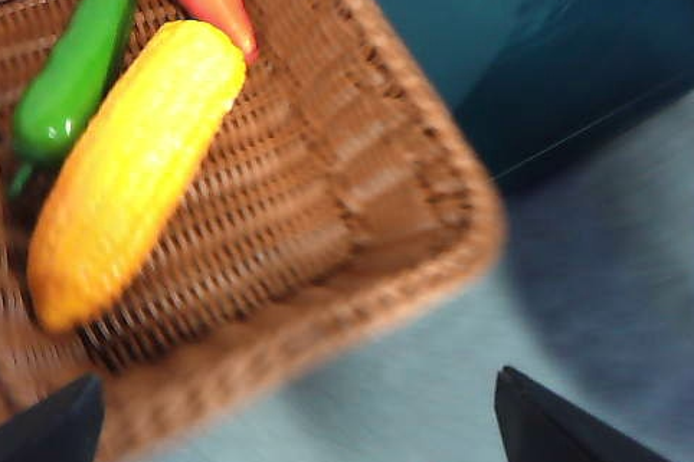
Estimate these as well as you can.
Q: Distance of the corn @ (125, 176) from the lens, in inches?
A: Its depth is about 9.7 inches.
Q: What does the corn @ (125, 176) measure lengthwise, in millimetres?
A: I'd guess 137 millimetres.
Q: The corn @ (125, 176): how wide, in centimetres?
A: 4.5 centimetres
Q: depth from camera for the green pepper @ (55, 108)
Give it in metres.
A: I'd say 0.268 metres.
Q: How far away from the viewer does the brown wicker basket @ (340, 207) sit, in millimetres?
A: It's roughly 305 millimetres from the lens.
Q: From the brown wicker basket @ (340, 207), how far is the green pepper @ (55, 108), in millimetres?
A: That's roughly 130 millimetres.
